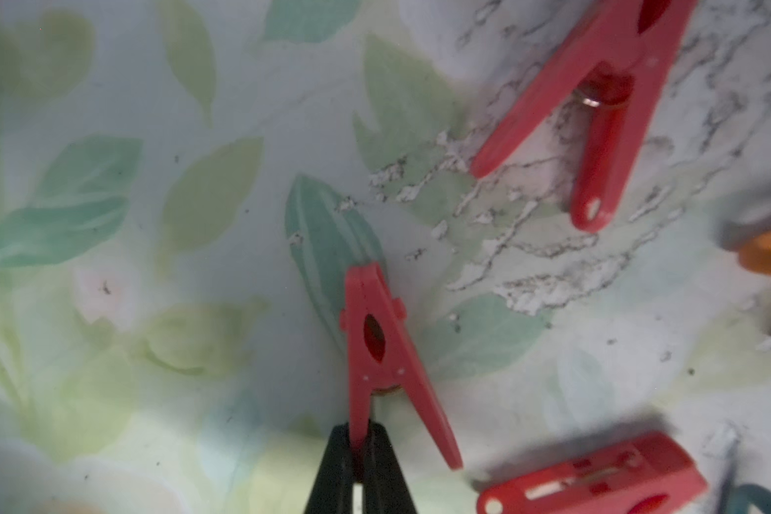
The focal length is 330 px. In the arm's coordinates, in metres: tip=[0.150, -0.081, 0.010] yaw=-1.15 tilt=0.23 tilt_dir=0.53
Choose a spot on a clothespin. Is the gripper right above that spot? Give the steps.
Clothespin: pixel (612, 62)
Where the gripper would land: (357, 423)
Offset right in the image ~ 0.050 m
Offset up in the image ~ 0.088 m
Image right, in the arm's axes = (cos(yaw), sin(yaw)) = (cos(-1.15), sin(-1.15)) = (0.408, -0.913)
Image up, in the arm's axes = (-sin(yaw), cos(yaw)) = (0.913, 0.408)
Move = offset right * image right + offset up * image up = 0.050 * (0.408, -0.913) + 0.088 * (0.913, 0.408) = (0.101, -0.010) m
Target = tip + move = (0.150, -0.081) + (0.101, -0.010) = (0.251, -0.091) m
Length of the move = sqrt(0.101**2 + (-0.010)**2) = 0.101 m
Lined up (within 0.02 m)? 0.101 >= 0.02, so no
